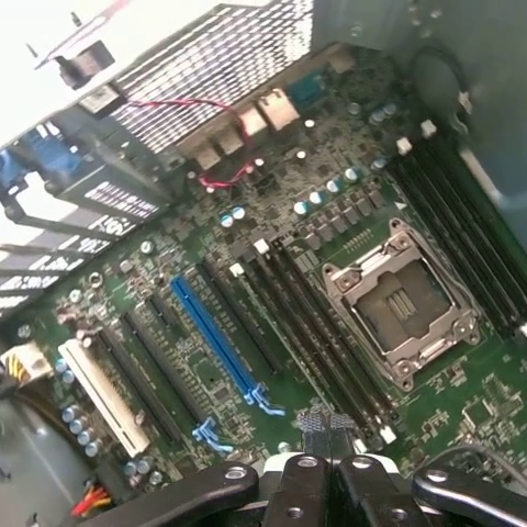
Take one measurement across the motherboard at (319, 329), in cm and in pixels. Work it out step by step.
Actual span ≈ 31.4 cm
Edges: (112, 462), (499, 216)
Span in pixels = √((499 - 112)² + (462 - 216)²) = 459 px
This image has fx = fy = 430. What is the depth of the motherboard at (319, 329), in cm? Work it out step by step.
Distance = focal length · actual span / span in pixels = 430 · 31.4 / 459 = 29.4 cm
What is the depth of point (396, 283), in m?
0.295
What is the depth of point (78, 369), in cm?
28.0
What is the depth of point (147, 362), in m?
0.292
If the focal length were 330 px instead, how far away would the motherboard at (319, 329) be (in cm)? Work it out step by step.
Distance = focal length · actual span / span in pixels = 330 · 31.4 / 459 = 22.6 cm
